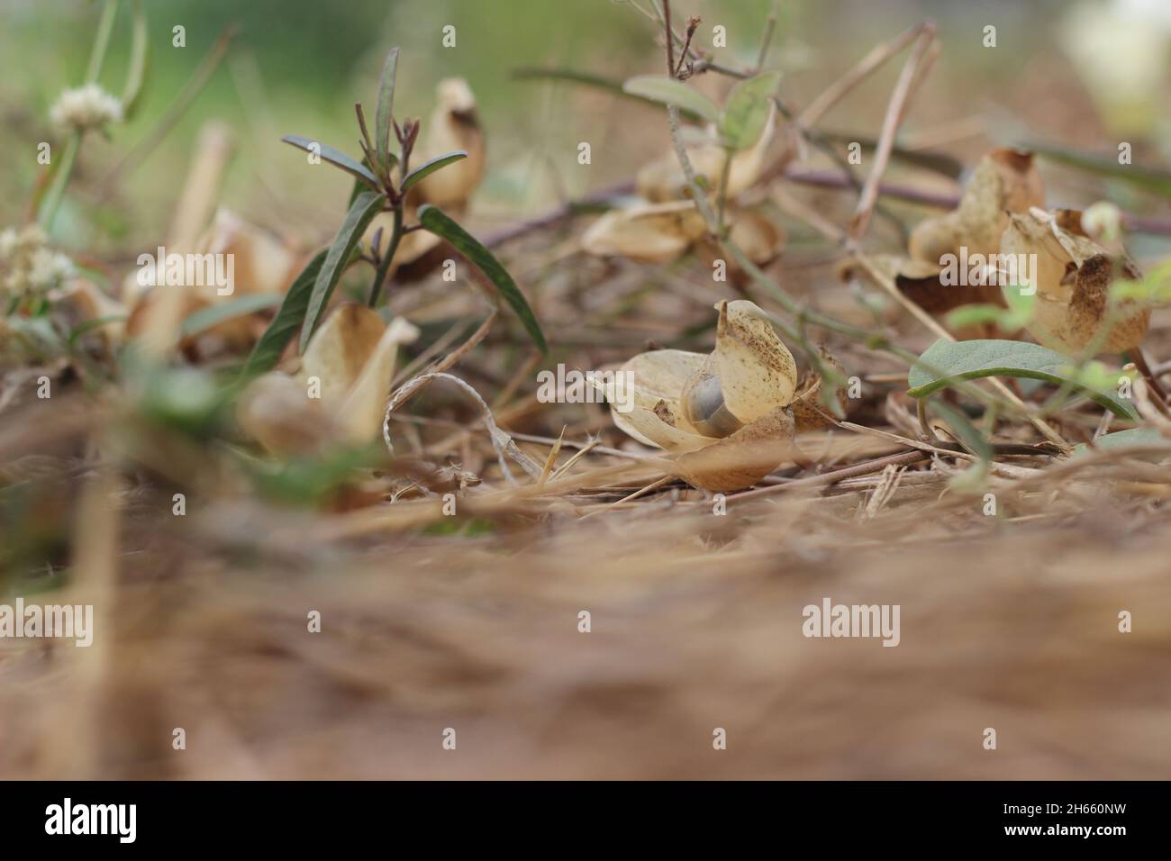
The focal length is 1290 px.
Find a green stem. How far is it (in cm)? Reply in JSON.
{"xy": [386, 257], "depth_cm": 17.1}
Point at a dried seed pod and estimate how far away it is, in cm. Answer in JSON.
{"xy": [717, 403], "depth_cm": 15.3}
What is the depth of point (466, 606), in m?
0.12
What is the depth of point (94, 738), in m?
0.12
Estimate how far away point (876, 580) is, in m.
0.12
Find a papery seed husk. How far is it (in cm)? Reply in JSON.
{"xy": [1075, 287], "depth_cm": 15.6}
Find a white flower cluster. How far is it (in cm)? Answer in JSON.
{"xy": [86, 108], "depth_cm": 21.1}
